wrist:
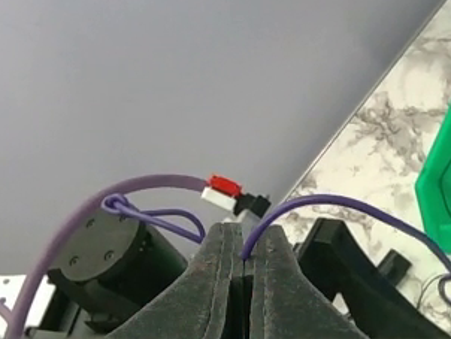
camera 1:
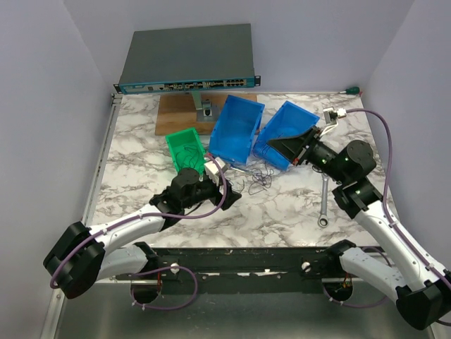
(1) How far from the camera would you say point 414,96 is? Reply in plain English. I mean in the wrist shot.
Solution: Measured from the camera, point 414,96 is 74.3 cm away.
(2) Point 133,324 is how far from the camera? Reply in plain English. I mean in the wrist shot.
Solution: The z-distance from the camera to point 133,324 is 8.3 cm.
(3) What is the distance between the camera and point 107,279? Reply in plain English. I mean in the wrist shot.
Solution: Point 107,279 lies at roughly 33.5 cm from the camera.
